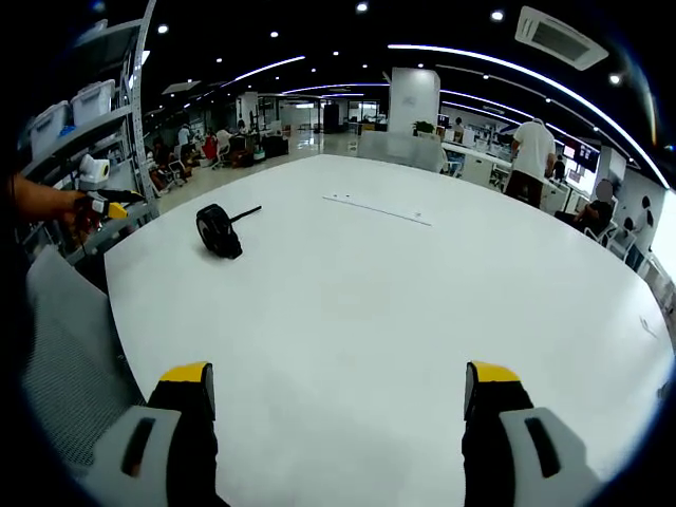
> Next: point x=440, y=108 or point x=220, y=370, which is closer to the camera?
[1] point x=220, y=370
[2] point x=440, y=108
[1]
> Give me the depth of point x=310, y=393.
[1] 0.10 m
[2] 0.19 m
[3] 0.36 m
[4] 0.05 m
[2]
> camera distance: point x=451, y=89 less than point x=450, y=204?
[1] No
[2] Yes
[1]
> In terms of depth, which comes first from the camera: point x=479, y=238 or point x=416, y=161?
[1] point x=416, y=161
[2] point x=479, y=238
[2]
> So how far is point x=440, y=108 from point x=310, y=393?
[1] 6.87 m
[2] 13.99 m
[1]
